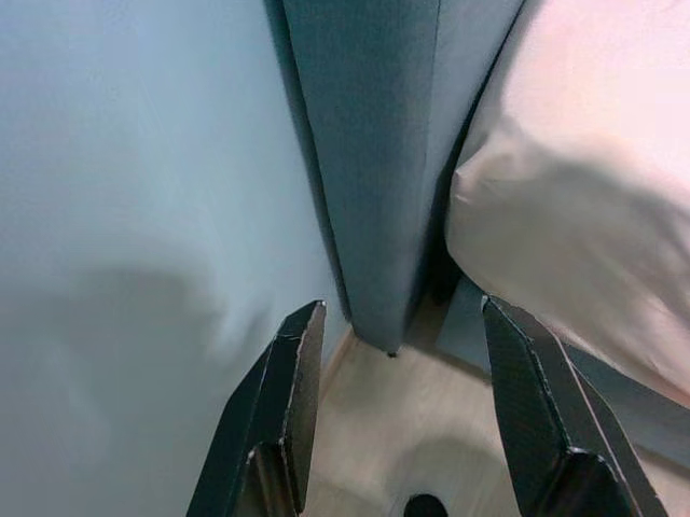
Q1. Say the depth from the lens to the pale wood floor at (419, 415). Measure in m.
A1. 0.726 m

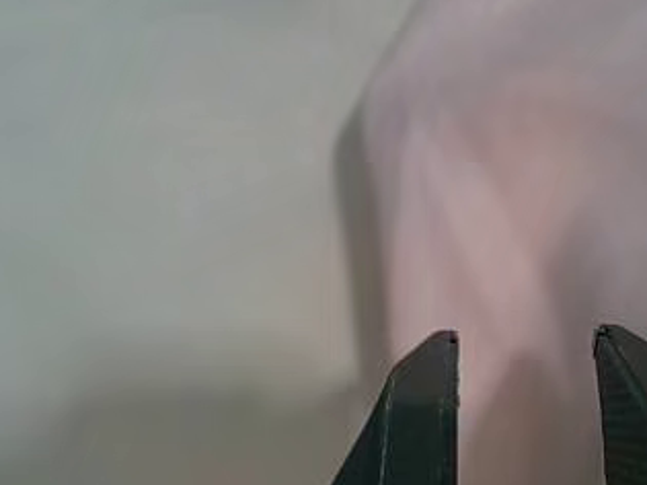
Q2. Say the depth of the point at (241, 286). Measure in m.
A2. 0.193 m

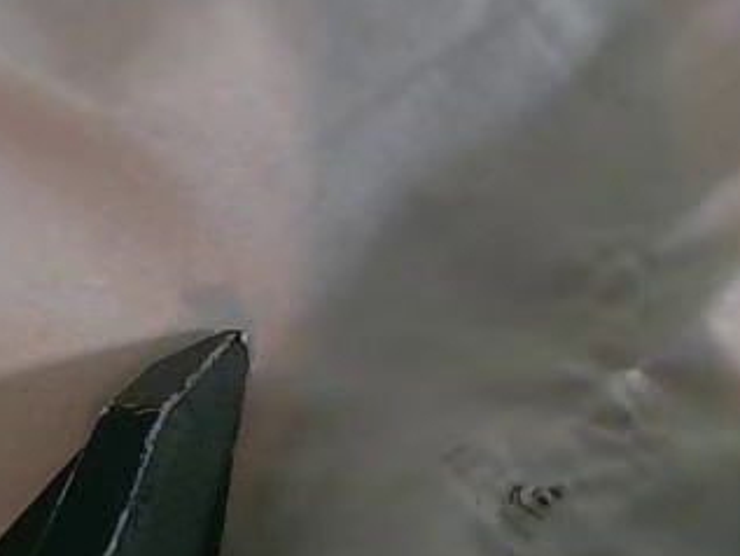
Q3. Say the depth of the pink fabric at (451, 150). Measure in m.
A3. 0.121 m

